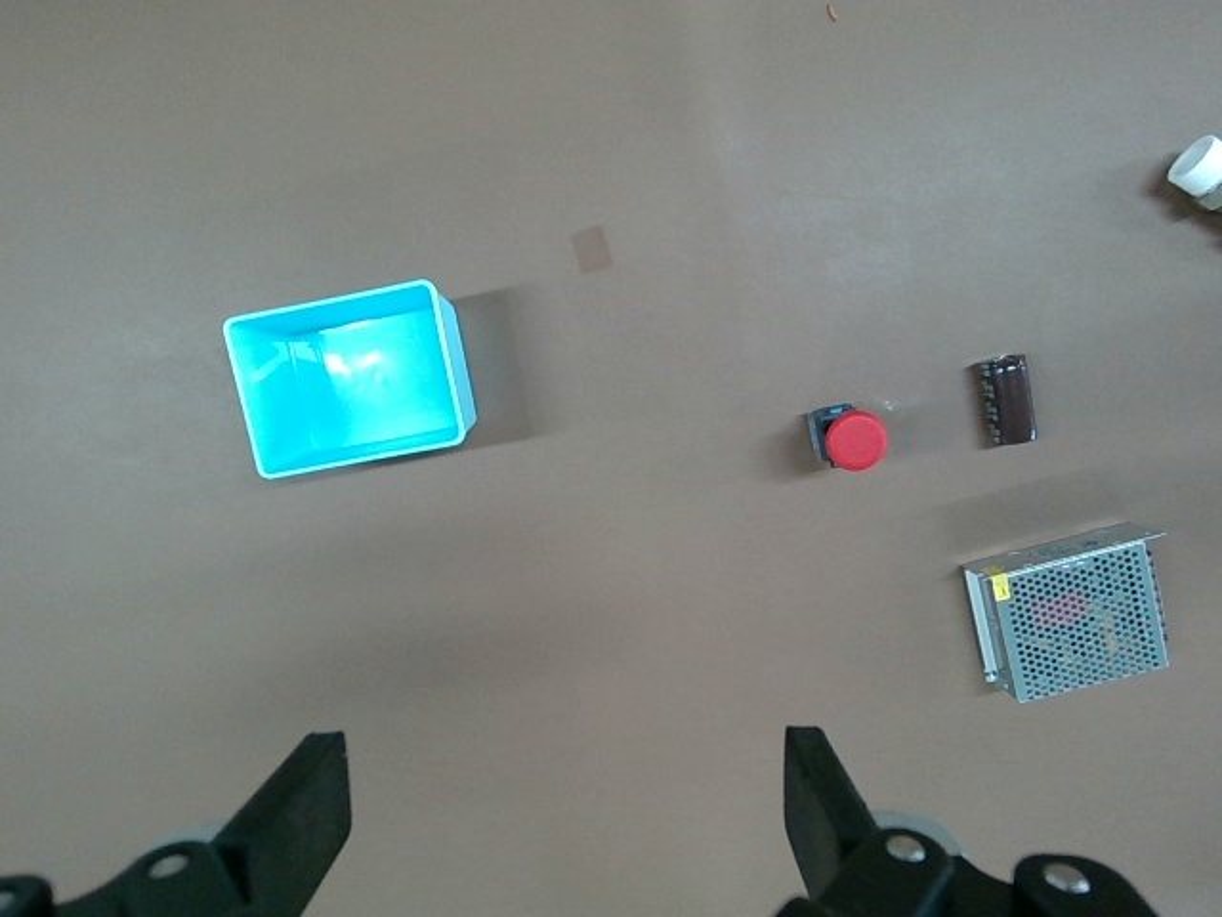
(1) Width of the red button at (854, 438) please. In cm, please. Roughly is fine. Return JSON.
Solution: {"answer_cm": 4}
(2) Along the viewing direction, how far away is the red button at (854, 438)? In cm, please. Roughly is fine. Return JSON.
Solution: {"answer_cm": 47}
